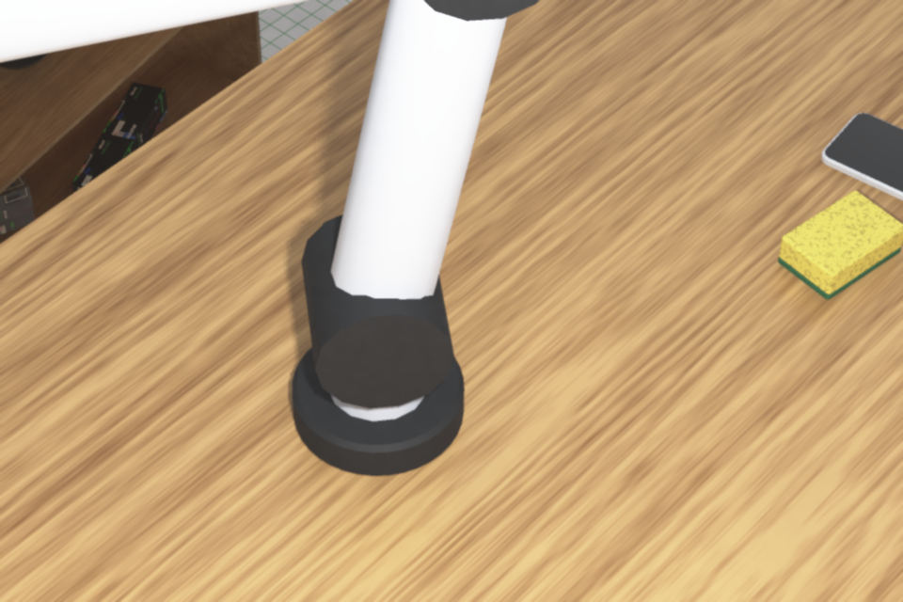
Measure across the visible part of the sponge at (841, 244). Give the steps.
True size: about 9.2 cm
Endpoints: (795, 275), (886, 214)
Size in the image = sqrt((886 - 795)^2 + (275 - 214)^2) = 110 px
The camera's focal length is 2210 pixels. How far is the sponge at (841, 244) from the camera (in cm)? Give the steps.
Depth = focal length * true size / size in the image = 2210 * 9.2 / 110 = 184.8 cm
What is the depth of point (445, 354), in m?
1.56
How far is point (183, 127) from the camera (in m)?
1.90
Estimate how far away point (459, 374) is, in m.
1.66
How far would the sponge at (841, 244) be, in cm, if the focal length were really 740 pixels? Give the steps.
Depth = focal length * true size / size in the image = 740 * 9.2 / 110 = 61.9 cm
